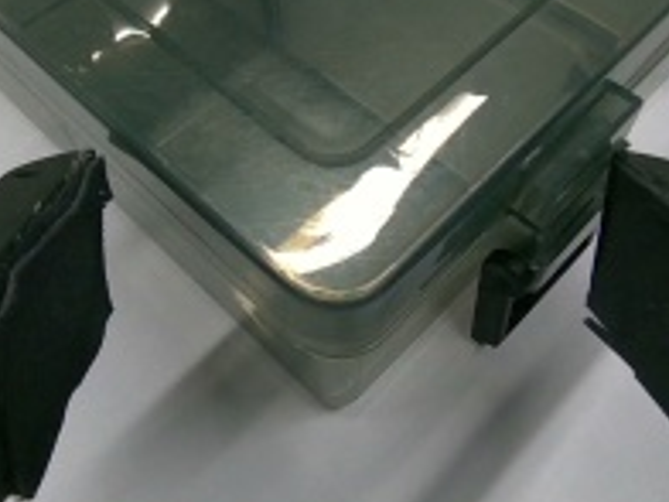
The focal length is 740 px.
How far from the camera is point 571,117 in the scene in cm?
9.3

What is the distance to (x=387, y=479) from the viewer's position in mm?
113

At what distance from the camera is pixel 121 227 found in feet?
0.439

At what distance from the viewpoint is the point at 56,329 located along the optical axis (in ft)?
0.264

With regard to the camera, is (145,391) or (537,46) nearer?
(537,46)

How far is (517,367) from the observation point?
121mm

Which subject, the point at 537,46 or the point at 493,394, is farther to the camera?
the point at 493,394

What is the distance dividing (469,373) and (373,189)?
0.155 feet

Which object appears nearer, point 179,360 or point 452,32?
point 452,32

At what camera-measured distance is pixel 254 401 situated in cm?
11.8

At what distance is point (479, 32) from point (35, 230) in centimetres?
6.1

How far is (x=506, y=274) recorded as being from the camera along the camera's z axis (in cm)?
10.1

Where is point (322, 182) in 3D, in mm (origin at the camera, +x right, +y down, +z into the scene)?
(-1, -8, 86)

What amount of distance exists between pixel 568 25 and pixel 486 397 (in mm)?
57

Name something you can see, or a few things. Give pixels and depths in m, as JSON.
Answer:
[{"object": "latch", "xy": [534, 237], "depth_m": 0.097}]

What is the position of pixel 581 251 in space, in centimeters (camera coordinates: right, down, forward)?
(4.2, 0.0, 13.0)

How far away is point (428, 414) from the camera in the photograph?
0.117 meters

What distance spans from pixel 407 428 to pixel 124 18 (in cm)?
7.4
